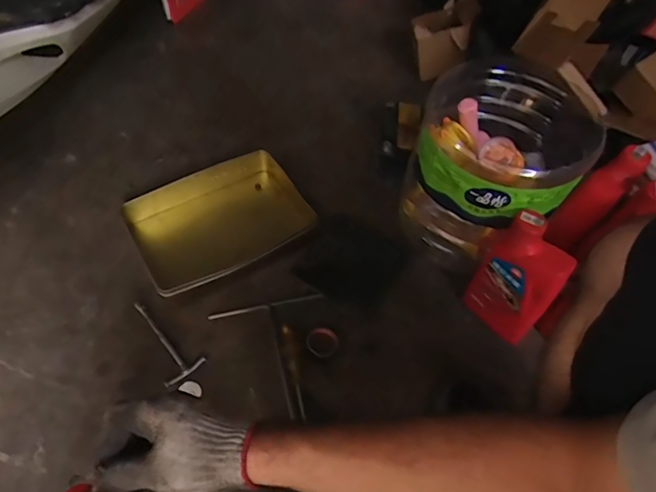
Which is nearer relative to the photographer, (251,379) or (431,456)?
(431,456)

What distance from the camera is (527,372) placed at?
75.0 cm

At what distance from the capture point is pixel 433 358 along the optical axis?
0.739m

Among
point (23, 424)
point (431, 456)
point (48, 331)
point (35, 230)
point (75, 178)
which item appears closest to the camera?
point (431, 456)

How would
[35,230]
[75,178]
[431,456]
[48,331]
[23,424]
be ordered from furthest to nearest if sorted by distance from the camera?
[75,178], [35,230], [48,331], [23,424], [431,456]

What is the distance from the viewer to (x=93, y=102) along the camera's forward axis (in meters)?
1.194

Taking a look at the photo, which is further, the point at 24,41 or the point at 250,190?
the point at 250,190

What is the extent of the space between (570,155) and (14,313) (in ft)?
3.303

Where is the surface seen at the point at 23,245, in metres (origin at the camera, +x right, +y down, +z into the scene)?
(-0.560, -0.002, 0.821)

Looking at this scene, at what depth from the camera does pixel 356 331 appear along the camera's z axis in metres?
0.756

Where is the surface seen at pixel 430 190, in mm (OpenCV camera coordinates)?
(163, -88, 738)

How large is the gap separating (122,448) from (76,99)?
1113 mm

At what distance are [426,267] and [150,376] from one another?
1.711 feet

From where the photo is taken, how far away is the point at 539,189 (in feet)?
2.097

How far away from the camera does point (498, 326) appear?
0.765 meters

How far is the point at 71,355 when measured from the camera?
0.705m

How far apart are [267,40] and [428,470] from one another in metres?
1.407

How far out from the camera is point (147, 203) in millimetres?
859

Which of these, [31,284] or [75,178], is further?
[75,178]

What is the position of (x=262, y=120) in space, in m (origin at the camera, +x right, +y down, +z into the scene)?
(-0.155, -0.294, 1.069)

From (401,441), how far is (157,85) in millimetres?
1106

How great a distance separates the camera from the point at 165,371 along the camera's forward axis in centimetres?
70.6

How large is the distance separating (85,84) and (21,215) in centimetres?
51.6
